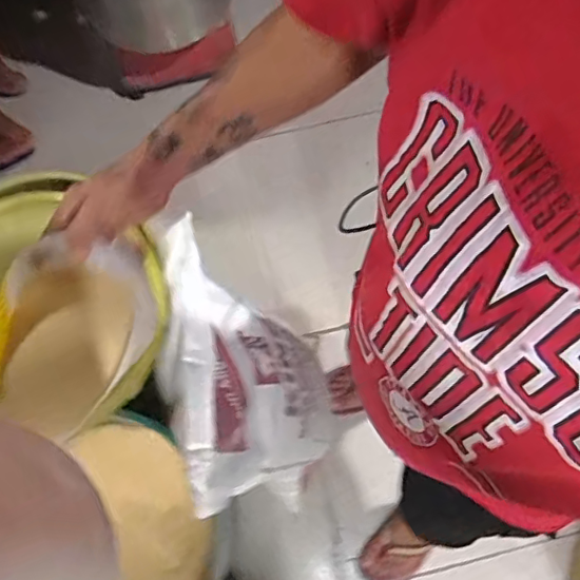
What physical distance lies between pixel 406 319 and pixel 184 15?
119.0 centimetres

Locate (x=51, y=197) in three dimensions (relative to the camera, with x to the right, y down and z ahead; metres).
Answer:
(-0.424, -0.164, 1.056)

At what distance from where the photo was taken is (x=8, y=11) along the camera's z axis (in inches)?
63.26

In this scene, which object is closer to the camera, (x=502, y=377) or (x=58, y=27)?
(x=502, y=377)

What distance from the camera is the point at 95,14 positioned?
1.355 metres

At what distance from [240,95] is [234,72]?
0.021 m

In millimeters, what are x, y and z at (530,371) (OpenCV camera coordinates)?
(129, 44, 318)

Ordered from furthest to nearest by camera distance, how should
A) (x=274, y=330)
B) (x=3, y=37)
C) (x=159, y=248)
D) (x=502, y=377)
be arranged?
(x=3, y=37), (x=274, y=330), (x=159, y=248), (x=502, y=377)

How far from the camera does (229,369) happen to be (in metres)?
0.978

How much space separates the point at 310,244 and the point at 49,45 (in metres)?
0.950

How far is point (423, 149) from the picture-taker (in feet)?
1.159

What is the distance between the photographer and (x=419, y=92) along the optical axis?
338 mm

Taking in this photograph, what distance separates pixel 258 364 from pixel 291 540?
54.5cm

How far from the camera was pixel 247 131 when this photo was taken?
57.6 cm

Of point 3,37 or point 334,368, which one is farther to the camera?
point 3,37

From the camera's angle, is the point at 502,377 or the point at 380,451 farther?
the point at 380,451

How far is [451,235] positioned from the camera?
12.70 inches

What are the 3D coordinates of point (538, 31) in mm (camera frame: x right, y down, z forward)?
(102, -106, 244)

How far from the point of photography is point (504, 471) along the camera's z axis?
1.274 ft

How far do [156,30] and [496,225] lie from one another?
4.194 feet

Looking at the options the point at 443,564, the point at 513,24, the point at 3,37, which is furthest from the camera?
the point at 3,37

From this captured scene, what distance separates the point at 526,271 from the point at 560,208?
0.037 m

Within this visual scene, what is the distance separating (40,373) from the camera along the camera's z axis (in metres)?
0.571
